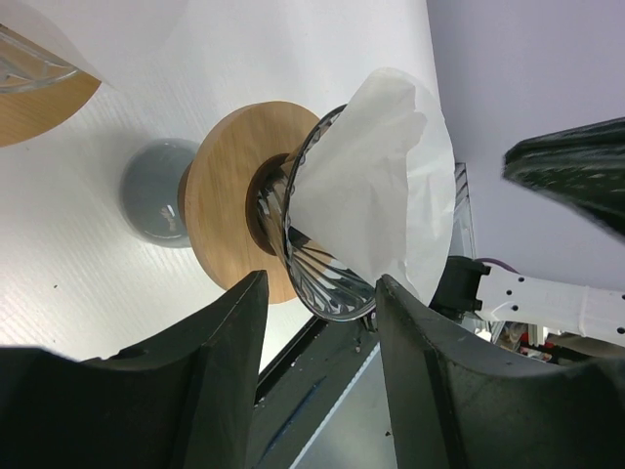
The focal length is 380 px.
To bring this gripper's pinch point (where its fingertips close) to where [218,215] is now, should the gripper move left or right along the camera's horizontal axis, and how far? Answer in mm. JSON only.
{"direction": "left", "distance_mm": 52}

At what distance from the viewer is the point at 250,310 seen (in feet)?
0.384

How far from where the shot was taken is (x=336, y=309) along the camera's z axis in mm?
179

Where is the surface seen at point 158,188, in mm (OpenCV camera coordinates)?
(-130, -39, 311)

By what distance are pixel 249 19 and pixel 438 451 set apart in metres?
0.385

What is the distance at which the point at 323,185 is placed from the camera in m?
0.152

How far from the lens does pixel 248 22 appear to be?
1.166ft

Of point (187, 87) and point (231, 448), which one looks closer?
point (231, 448)

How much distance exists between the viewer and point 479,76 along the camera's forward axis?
65.5 cm

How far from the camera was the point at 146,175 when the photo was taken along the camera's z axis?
0.303 meters

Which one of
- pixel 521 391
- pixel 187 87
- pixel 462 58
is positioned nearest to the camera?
pixel 521 391

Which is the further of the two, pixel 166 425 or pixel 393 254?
pixel 393 254

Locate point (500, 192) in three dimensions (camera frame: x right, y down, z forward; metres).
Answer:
(0.364, -0.084, 0.755)

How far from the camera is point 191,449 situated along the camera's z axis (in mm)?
71

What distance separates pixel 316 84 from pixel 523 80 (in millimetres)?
393

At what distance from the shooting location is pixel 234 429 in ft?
0.325

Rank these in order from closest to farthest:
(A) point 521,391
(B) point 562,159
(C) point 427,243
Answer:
1. (A) point 521,391
2. (B) point 562,159
3. (C) point 427,243

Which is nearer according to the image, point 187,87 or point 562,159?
point 562,159

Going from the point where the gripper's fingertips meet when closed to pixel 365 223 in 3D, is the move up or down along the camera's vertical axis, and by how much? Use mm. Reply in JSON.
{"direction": "up", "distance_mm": 24}

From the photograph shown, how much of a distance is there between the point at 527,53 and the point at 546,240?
35.8 cm

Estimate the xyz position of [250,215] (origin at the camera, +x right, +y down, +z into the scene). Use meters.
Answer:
(-0.036, -0.011, 0.207)

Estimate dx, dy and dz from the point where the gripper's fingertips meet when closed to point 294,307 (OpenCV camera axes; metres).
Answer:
(-0.029, 0.067, 0.307)

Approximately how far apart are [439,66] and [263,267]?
0.616 m

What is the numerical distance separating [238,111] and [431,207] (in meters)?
0.112

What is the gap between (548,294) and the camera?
0.444 metres

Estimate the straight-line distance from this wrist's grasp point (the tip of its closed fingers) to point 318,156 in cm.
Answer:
5.1

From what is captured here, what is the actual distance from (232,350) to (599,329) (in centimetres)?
45.3
